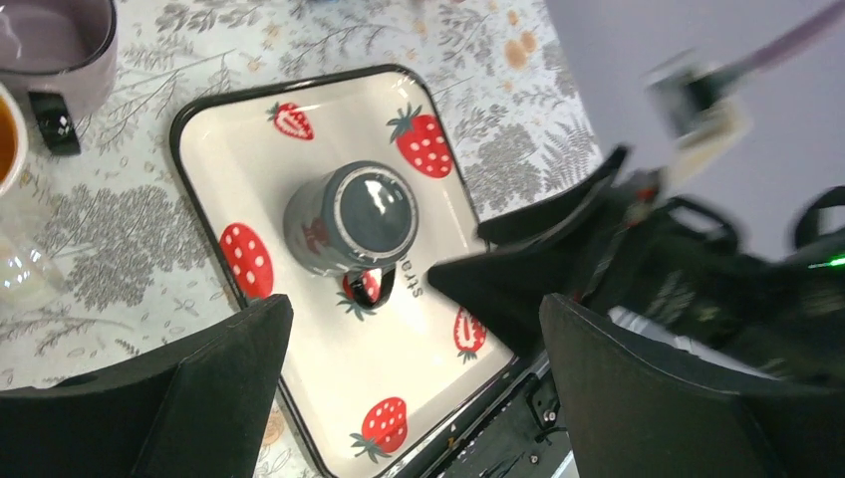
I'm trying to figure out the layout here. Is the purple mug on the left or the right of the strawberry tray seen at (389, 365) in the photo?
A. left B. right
A.
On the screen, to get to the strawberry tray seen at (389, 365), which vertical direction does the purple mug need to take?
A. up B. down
B.
